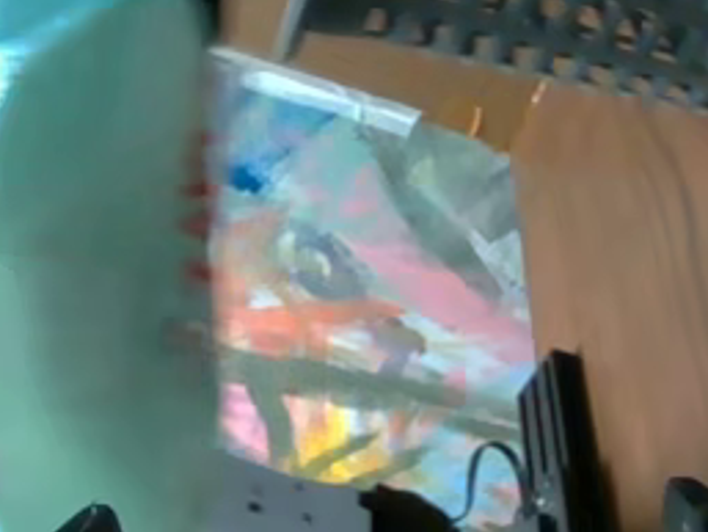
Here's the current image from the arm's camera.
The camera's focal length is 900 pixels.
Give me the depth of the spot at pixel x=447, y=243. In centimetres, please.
107
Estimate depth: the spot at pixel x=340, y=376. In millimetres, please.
1245
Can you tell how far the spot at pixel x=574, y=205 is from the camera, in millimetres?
742
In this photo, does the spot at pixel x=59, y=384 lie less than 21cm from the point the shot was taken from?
yes
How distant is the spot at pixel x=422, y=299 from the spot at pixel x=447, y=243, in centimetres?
10
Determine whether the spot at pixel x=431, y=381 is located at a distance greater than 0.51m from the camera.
yes
